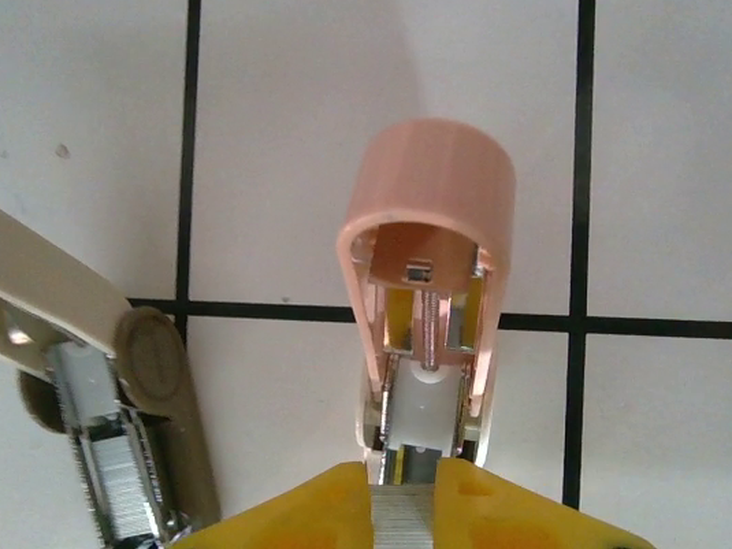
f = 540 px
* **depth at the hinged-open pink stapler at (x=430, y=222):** 6.3 centimetres
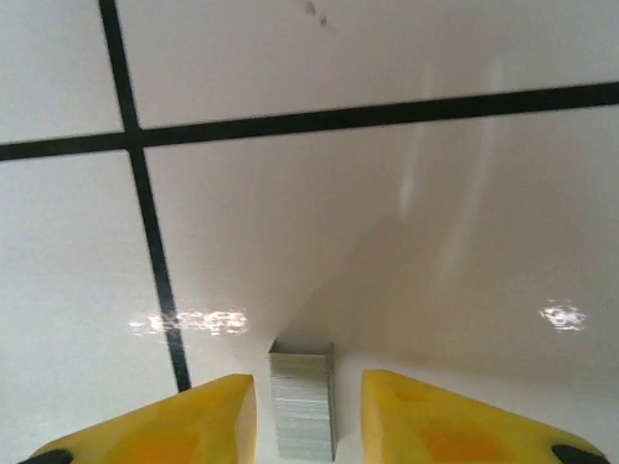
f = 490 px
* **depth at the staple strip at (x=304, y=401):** 11.1 centimetres
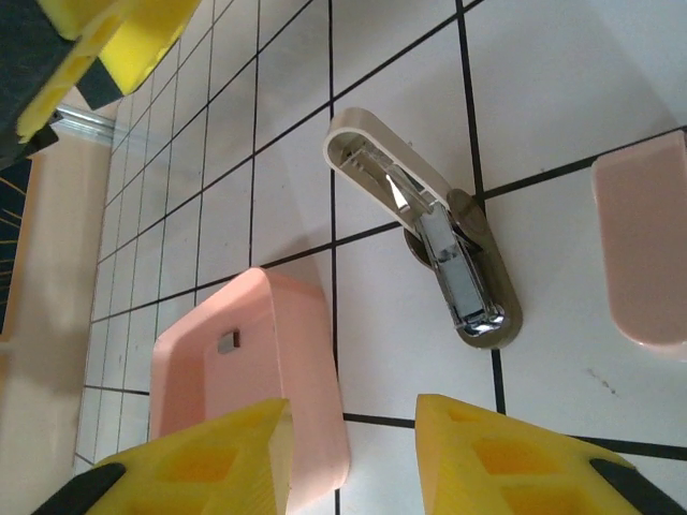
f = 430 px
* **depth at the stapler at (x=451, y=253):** 17.5 centimetres
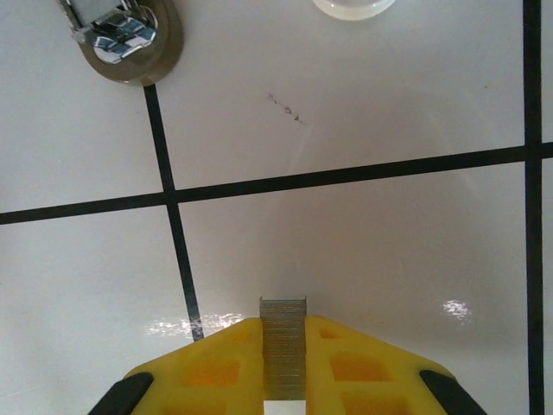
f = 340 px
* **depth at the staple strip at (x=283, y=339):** 8.9 centimetres
